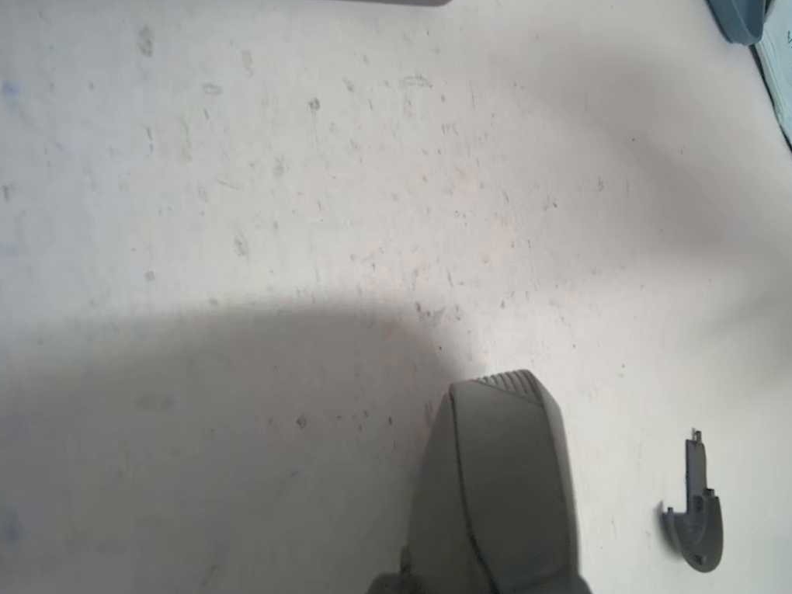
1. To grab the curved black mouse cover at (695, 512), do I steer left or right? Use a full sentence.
Horizontally, the curved black mouse cover at (695, 512) is offset from the gripper to the right.
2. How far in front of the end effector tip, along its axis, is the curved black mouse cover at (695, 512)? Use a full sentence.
The approach depth from the fingertips to the curved black mouse cover at (695, 512) is about 9.9 centimetres.
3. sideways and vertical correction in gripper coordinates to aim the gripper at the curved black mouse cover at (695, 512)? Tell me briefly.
Move 11.8 centimetres to the right and 10.3 centimetres down.
